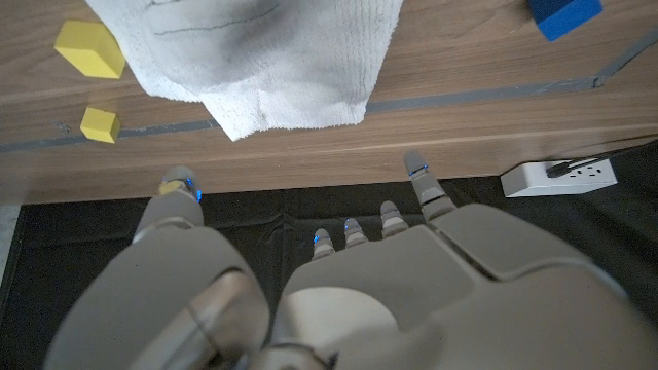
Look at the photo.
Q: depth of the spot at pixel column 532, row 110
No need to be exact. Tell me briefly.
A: 30cm, roughly.
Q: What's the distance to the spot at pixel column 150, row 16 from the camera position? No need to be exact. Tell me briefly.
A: I'd estimate 16cm.
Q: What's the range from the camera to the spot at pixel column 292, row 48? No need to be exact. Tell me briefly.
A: 20cm, roughly.
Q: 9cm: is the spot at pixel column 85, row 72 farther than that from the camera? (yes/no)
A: yes
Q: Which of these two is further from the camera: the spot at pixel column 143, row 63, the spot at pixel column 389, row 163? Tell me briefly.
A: Farther: the spot at pixel column 389, row 163
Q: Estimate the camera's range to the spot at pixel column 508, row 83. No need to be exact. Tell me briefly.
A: Roughly 26cm.
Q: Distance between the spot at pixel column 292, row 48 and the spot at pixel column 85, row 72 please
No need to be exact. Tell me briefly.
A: Roughly 17cm.
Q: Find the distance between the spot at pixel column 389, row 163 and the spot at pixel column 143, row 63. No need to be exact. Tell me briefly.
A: Roughly 38cm.
